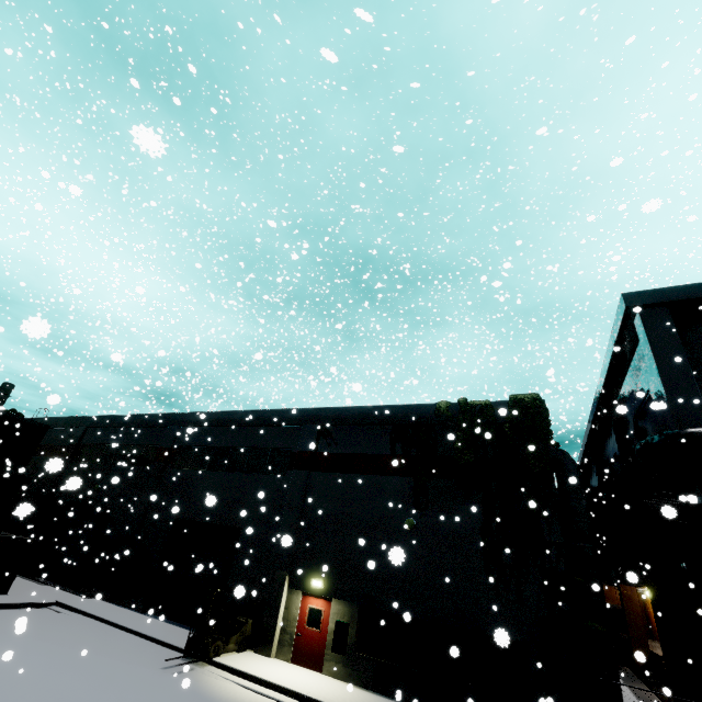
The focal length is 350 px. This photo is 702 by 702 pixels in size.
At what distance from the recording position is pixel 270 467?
18.5m

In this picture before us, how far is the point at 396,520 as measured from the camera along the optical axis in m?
15.1

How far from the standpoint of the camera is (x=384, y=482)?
1622 centimetres

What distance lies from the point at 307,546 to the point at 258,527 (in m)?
3.11

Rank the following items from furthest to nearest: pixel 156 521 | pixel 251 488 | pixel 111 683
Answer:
pixel 156 521, pixel 251 488, pixel 111 683

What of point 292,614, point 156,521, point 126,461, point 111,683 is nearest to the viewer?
point 111,683

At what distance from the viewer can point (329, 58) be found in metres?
1.28

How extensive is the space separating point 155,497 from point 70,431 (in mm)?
25991

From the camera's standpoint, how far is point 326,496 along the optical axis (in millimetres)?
17062

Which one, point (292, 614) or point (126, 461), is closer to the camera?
point (292, 614)

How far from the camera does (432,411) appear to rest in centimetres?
1675

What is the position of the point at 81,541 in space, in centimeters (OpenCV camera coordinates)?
(-1655, 1170, 2158)

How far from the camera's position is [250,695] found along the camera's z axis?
11.3 meters

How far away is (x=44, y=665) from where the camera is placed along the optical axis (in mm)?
11078

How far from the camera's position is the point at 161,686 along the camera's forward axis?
36.0 ft

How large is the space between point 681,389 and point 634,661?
74.3 feet

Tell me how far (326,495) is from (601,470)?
25.4m

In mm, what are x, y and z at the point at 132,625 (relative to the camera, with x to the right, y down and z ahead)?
(-9658, 12127, 15492)

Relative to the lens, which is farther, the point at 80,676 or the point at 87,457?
the point at 87,457

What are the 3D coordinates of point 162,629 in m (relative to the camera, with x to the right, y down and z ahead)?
(-8.51, 12.58, 15.88)

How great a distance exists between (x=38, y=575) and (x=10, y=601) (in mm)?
8684

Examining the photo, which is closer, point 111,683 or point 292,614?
point 111,683

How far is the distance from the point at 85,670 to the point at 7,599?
9.57 m
